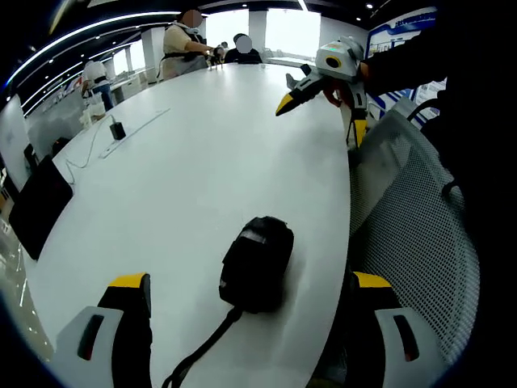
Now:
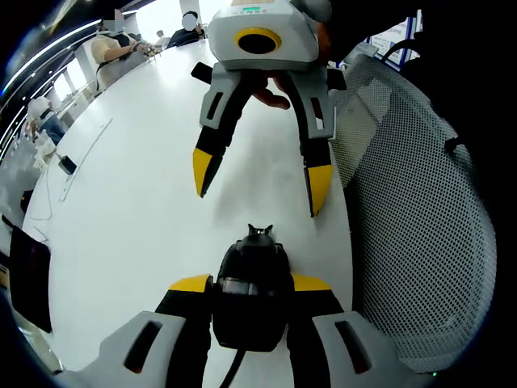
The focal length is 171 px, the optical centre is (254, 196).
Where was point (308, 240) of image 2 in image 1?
[311, 249]
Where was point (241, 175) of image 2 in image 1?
[271, 186]
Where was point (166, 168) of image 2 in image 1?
[211, 164]
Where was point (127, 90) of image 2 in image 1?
[185, 89]
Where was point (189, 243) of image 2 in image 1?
[214, 224]
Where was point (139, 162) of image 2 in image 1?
[188, 152]
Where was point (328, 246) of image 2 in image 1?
[326, 258]
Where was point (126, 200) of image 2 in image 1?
[168, 177]
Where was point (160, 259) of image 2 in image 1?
[184, 229]
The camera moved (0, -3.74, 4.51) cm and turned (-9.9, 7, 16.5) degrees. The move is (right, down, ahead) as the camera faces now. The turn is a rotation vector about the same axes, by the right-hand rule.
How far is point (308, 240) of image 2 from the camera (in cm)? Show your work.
In image 1: (311, 249)
Lens distortion: small
With the camera's turn undone = (311, 249) rotated by (9.9, -7, -16.5) degrees = (295, 203)
Shift in y = 203 − 240 = -37 px
Pixels from centre = 203 − 196 = 7 px
Depth = (focal length × move down − pixels from centre × move ahead) / shift = (171 × (-3.74) − 7 × 4.51) / (-37) = (-639.54 − 31.57) / (-37) = -671.11 / (-37) = 18.1 cm
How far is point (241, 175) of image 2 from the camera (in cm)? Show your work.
In image 1: (271, 186)
Lens distortion: small
With the camera's turn undone = (271, 186) rotated by (9.9, -7, -16.5) degrees = (243, 155)
Shift in y = 155 − 175 = -20 px
Pixels from centre = 155 − 196 = -41 px
Depth = (focal length × move down − pixels from centre × move ahead) / shift = (171 × (-3.74) − (-41) × 4.51) / (-20) = (-639.54 − (-184.91)) / (-20) = -454.63 / (-20) = 22.7 cm
